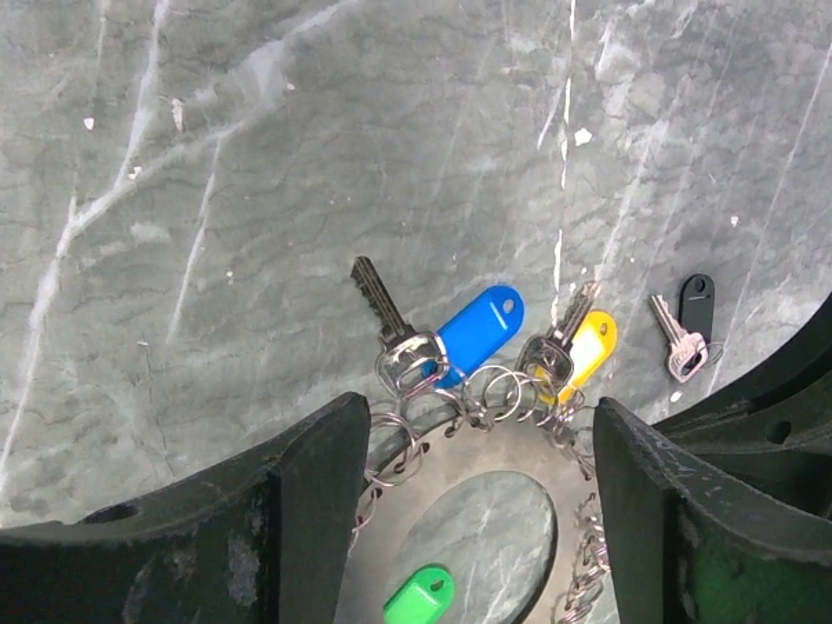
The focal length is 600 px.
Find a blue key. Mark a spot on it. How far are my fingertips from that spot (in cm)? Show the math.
Where the fingertips would meet: at (479, 405), depth ≈ 14.9 cm
Blue key: at (482, 327), depth ≈ 22.5 cm
Ahead = object depth − fingertip depth = 22.5 − 14.9 = 7.6 cm
Right of the fingertips ≈ -0.2 cm
Down from the fingertips ≈ -2.0 cm
Total distance = √(ahead² + right² + down²) = √(7.6² + (-0.2)² + (-2.0)²) = 7.9 cm
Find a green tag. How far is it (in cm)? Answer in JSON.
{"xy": [413, 608], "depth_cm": 23.4}
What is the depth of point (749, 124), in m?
0.297
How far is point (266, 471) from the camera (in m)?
0.094
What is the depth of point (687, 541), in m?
0.075
